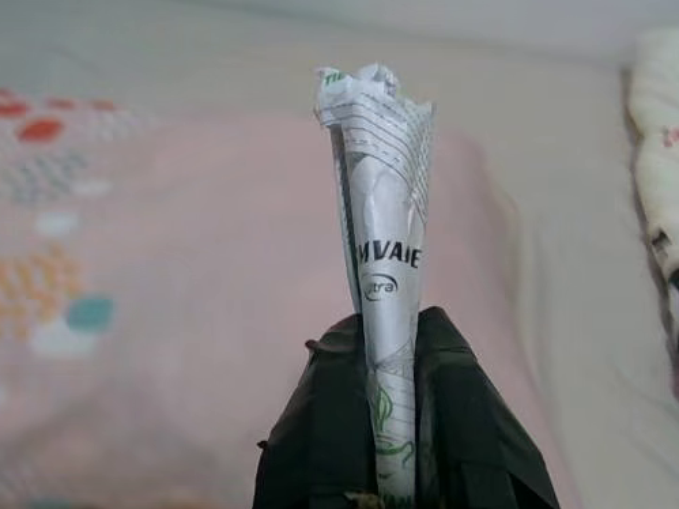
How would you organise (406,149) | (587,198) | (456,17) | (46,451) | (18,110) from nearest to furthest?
1. (406,149)
2. (46,451)
3. (18,110)
4. (587,198)
5. (456,17)

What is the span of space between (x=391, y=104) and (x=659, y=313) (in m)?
0.481

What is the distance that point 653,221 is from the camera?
55.2 centimetres

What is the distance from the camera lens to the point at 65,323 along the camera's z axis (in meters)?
0.305

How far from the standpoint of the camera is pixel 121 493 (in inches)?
11.87

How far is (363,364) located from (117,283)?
27.1 centimetres

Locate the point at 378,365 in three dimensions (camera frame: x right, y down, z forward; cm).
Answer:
(0.6, 1.7, 8.2)

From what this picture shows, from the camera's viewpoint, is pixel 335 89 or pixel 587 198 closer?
pixel 335 89

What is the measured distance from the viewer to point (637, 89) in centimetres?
73.5

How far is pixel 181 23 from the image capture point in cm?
87.6

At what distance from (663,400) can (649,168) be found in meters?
0.288

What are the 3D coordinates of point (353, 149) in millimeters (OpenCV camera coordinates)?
(2, -19, 100)

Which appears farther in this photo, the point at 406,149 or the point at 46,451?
the point at 46,451

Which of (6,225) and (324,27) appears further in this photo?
(324,27)

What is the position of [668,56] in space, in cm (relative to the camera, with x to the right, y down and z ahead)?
(43.7, -26.2, 74.6)

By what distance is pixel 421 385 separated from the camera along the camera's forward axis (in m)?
0.080

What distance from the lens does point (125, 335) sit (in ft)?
0.993

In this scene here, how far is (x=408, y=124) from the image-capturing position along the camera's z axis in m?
0.106

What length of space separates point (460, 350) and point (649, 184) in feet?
1.976

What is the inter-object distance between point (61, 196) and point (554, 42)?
0.763m

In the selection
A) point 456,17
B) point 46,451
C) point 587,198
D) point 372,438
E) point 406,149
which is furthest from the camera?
point 456,17

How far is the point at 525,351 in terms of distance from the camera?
458 mm

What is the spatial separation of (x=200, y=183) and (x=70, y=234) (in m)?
0.089
